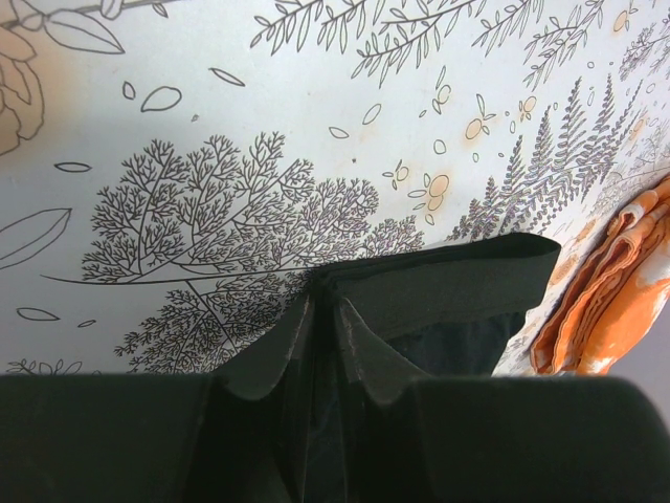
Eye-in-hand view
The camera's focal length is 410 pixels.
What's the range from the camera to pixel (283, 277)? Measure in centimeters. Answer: Depth: 13.6 cm.
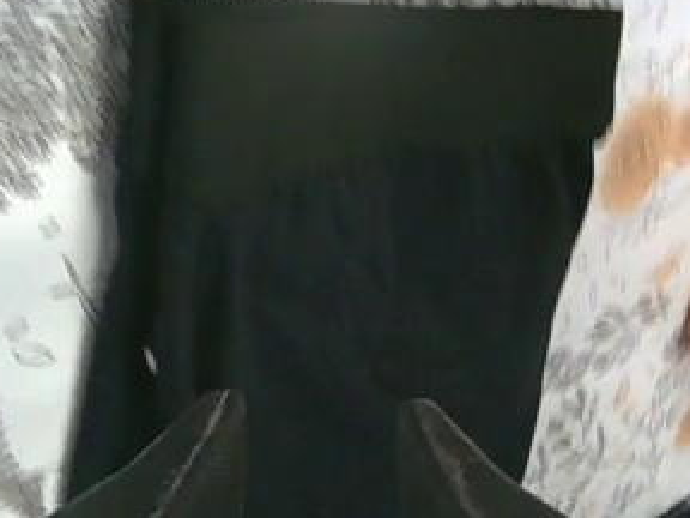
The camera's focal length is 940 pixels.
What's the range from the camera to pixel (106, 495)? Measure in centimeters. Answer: Depth: 9.8 cm.
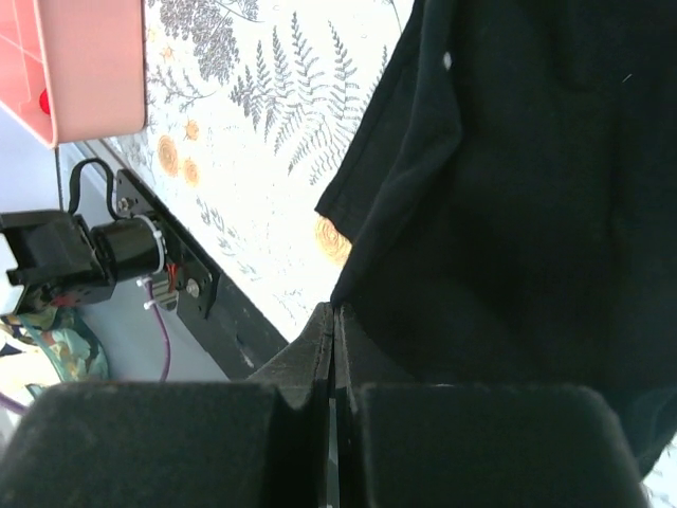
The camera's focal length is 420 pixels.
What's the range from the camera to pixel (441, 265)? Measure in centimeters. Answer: Depth: 20.0 cm.
